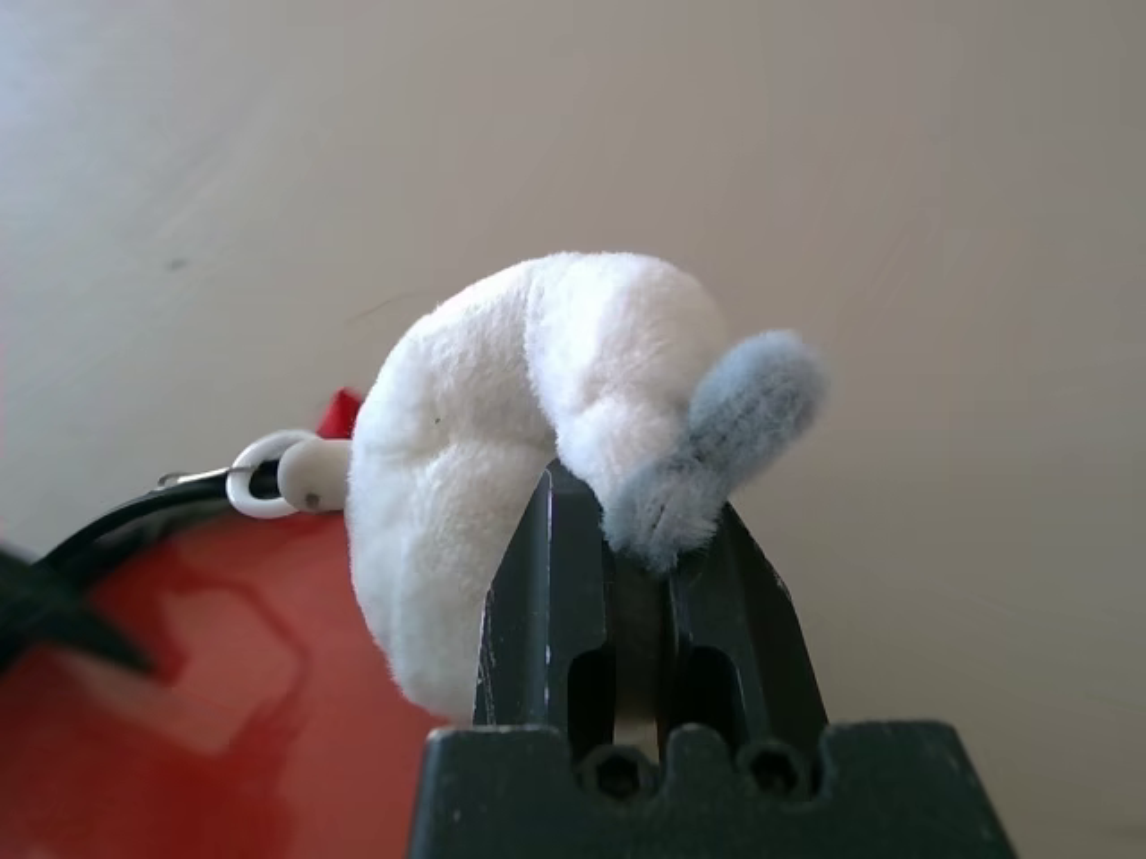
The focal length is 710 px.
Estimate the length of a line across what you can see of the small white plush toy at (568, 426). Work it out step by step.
Physical span ≈ 8.1 cm
Edges: (354, 588), (719, 313)
Apparent span = √((719 − 354)² + (588 − 313)²) = 457 px
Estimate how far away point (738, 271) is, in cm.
21.2
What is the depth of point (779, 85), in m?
0.257
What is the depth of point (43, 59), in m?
0.383
